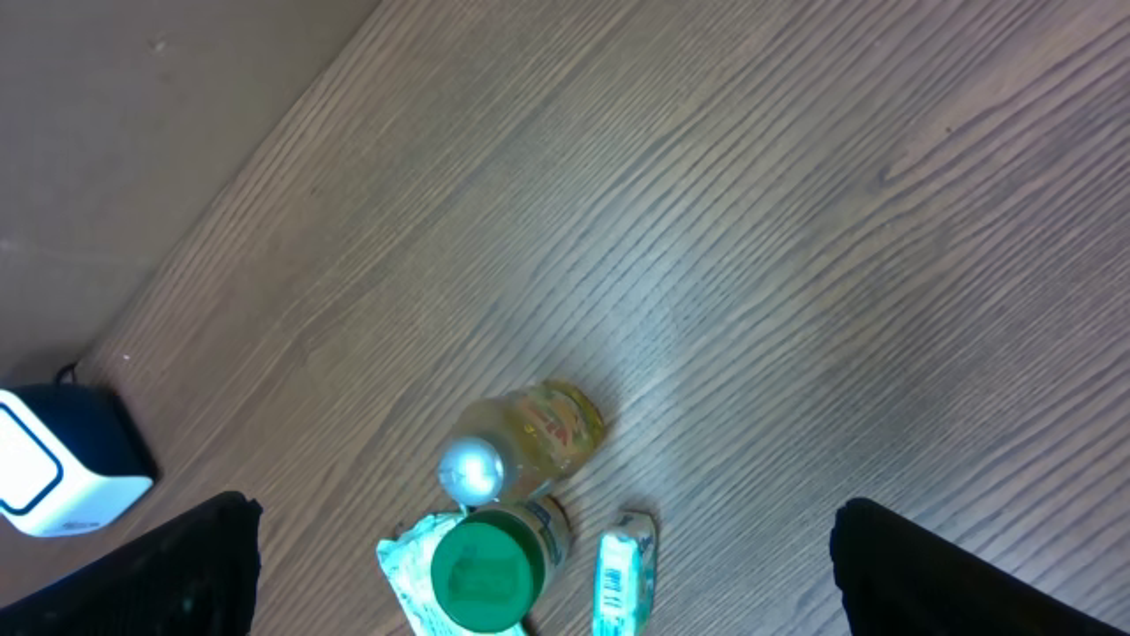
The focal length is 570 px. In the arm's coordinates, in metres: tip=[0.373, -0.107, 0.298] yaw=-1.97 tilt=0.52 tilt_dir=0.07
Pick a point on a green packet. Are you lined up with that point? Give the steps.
Green packet: pixel (625, 557)
Spot straight below the gripper: (675, 382)
Error right in the picture ≈ -0.027 m
Error up in the picture ≈ -0.101 m
Picture right, in the arm's axes = (cos(yaw), sin(yaw)) = (cos(-1.97), sin(-1.97)) = (-0.389, -0.921)
Picture up, in the arm's axes = (-sin(yaw), cos(yaw)) = (0.921, -0.389)
Move = error right * picture right + error up * picture up = -0.027 * (-0.389, -0.921) + (-0.101) * (0.921, -0.389) = (-0.083, 0.064) m
Target = tip + move = (0.373, -0.107) + (-0.083, 0.064) = (0.290, -0.043) m
Length of the move = sqrt((-0.083)^2 + 0.064^2) = 0.105 m
Lined up (within 0.02 m)? 0.105 >= 0.02, so no
